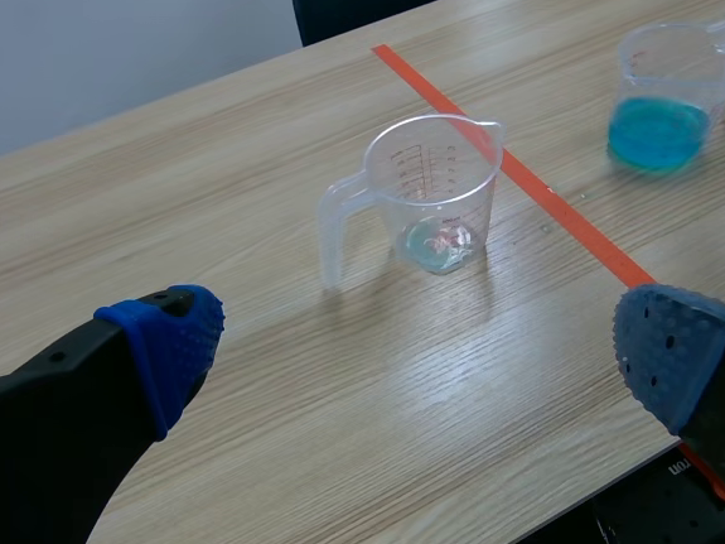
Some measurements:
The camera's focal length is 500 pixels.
How far is point x=419, y=433 located from point x=687, y=181? (in cm) Roughly is fine. Leave out the unit.
31

Depth of point x=105, y=408 from the viewer? (in cm) Roughly is fine. Leave out the unit.
8

Work out how far point x=121, y=129 is from point x=699, y=250. (in cm) Roughly is fine. Leave out the unit.
61

Verify: point x=419, y=433 has smaller depth from the camera than point x=238, y=104.
yes

Depth reading at point x=687, y=181? (in cm) Roughly is fine. Leave out the unit.
40

How far does point x=238, y=104 sit from point x=126, y=510? (in cm) Roughly is fine. Leave out the unit.
45

